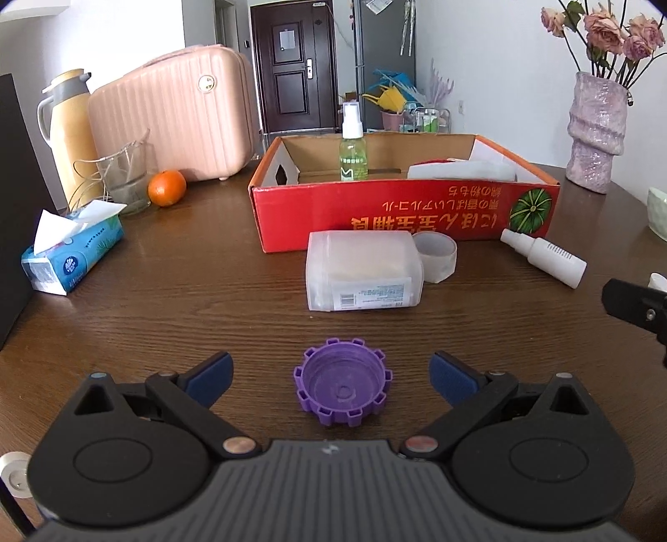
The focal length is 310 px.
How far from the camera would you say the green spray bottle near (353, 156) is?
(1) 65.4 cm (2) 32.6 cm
(2) 32.6 cm
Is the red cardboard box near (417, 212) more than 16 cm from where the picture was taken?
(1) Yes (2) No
(1) Yes
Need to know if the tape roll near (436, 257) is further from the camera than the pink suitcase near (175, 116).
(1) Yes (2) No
(2) No
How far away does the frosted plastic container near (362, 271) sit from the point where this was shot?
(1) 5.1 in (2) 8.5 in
(2) 8.5 in
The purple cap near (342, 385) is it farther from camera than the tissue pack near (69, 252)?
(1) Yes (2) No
(2) No
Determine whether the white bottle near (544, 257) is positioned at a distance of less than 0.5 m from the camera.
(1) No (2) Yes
(2) Yes
